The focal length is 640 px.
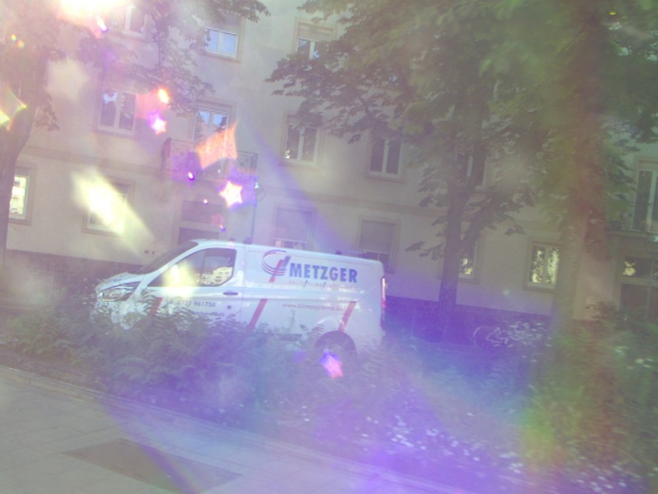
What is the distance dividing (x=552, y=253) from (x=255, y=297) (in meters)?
16.6

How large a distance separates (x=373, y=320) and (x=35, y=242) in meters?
12.6

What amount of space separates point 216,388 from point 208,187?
15317 millimetres

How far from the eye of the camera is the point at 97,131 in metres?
19.5

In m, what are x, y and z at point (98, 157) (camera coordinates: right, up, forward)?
(-7.23, 2.72, 19.50)

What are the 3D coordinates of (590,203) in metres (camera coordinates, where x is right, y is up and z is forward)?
(2.94, 0.45, 7.75)

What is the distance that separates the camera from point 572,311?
306 inches

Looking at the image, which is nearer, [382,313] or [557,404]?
[557,404]

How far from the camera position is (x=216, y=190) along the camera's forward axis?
21.1 m

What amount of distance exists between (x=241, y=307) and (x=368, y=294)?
2158 millimetres

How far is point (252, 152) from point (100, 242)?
5790 millimetres

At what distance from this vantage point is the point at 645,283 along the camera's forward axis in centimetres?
2304

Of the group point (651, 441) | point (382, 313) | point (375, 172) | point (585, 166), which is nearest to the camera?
point (651, 441)

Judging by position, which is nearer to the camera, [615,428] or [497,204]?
[615,428]

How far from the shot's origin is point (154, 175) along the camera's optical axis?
20282 millimetres

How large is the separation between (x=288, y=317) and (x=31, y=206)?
12124mm

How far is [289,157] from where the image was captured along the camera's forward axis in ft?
87.0

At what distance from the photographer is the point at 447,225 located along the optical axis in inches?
904

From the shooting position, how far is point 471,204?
23.1 metres

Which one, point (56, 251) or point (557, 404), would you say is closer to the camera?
point (557, 404)

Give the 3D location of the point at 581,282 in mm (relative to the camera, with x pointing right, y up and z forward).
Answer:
(2887, -413, 7809)

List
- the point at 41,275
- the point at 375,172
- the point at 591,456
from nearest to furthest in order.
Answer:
the point at 591,456, the point at 41,275, the point at 375,172

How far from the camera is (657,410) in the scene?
574 cm
